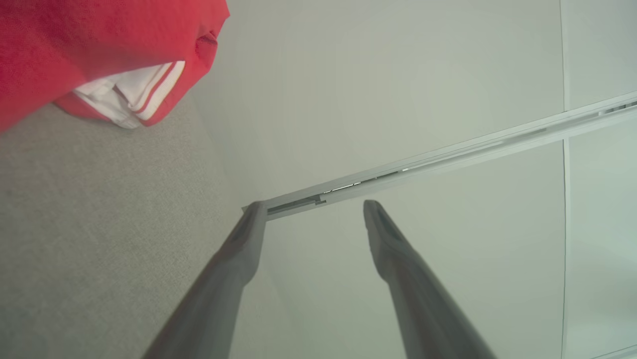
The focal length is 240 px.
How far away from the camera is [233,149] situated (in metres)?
0.67

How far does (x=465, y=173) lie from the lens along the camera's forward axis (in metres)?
0.70

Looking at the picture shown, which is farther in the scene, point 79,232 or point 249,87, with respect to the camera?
point 249,87

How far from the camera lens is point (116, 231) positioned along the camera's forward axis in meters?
0.17

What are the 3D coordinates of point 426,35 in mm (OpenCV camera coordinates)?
(264, -374, 587)

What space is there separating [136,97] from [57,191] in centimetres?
8.5

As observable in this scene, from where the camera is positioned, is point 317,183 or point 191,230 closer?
point 191,230

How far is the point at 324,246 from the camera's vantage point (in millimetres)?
769

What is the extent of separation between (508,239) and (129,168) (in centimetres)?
94.9

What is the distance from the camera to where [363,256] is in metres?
0.78

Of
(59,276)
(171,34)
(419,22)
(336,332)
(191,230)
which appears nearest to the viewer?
(59,276)

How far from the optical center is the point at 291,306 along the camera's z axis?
2.730 feet

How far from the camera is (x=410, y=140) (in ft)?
2.18

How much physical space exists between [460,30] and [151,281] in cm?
77.1

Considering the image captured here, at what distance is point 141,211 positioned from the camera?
19.7 cm

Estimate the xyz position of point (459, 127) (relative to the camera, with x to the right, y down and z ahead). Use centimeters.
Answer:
(38.1, -16.6, 65.3)

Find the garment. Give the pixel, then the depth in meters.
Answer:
(95,45), 0.138 meters

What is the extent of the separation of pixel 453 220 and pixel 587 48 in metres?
0.54
